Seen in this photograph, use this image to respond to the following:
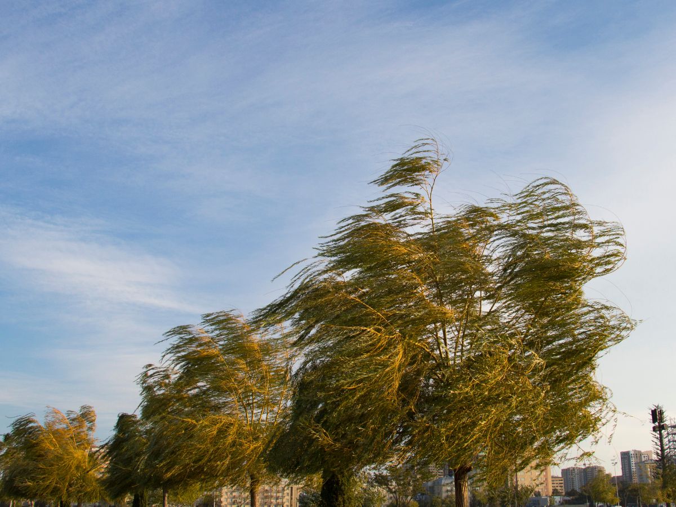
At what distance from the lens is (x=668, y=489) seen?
46.6m

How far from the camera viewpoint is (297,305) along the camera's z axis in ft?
44.7

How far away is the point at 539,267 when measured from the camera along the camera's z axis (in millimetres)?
12109

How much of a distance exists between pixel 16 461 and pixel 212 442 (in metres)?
24.6

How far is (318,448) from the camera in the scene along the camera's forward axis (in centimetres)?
1317

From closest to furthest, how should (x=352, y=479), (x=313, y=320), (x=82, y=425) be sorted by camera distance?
(x=313, y=320)
(x=352, y=479)
(x=82, y=425)

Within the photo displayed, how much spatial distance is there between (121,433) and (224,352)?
1343cm

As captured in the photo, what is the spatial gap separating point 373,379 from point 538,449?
411 cm

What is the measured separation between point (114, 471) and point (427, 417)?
23.9 meters

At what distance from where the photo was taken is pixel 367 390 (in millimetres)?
11148

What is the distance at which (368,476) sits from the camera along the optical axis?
51.0ft

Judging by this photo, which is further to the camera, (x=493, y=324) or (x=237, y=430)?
(x=237, y=430)

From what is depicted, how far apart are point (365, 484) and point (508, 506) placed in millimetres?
26974

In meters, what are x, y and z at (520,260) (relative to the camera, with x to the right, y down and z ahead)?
(3.82, 0.15, 12.51)

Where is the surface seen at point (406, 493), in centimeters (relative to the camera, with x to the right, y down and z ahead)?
(475, 1667, 4141)

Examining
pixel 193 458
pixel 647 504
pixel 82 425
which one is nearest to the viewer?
pixel 193 458

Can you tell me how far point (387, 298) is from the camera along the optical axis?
40.2 ft

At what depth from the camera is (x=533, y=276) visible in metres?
12.2

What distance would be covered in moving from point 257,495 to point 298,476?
8.31 meters

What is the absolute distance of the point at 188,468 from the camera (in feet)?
66.2

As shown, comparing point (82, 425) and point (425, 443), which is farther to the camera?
point (82, 425)

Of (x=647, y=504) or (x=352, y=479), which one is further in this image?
(x=647, y=504)

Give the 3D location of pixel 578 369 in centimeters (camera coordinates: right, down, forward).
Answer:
(481, 233, 1196)
